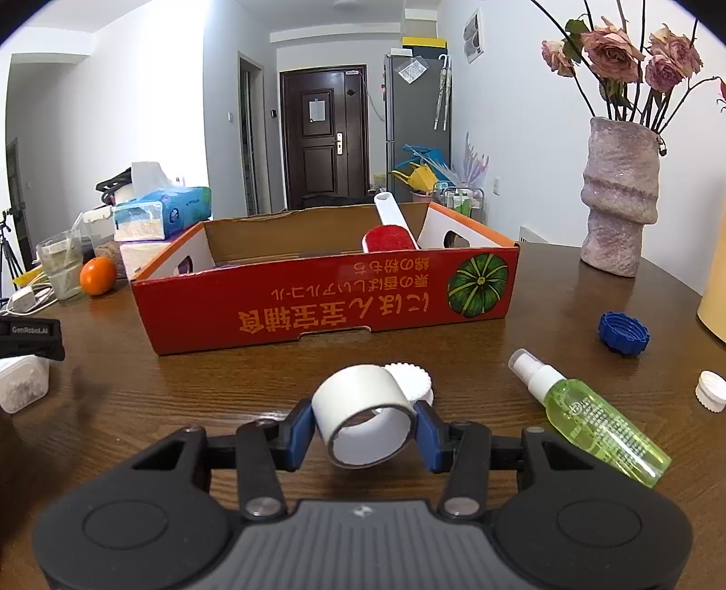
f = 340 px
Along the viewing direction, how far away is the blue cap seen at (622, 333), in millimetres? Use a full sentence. From the look of it, the blue cap seen at (622, 333) is 231 millimeters from the camera.
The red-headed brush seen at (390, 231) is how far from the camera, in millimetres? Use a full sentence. From the lens, the red-headed brush seen at (390, 231) is about 352 millimeters away.
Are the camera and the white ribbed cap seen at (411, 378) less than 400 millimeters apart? yes
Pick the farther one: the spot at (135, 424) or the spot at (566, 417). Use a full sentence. Between the spot at (566, 417) and the spot at (135, 424), the one that lies farther from the camera is the spot at (135, 424).
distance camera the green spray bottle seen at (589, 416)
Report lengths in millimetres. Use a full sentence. The estimated depth of the green spray bottle seen at (589, 416) from the camera is 150 millimeters.
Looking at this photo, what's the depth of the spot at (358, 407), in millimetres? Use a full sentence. In camera coordinates, the spot at (358, 407) has a depth of 117 millimeters.
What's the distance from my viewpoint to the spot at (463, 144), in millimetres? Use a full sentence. From the look of it, the spot at (463, 144) is 2159 millimeters from the camera.
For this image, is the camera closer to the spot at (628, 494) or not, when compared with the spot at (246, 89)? yes
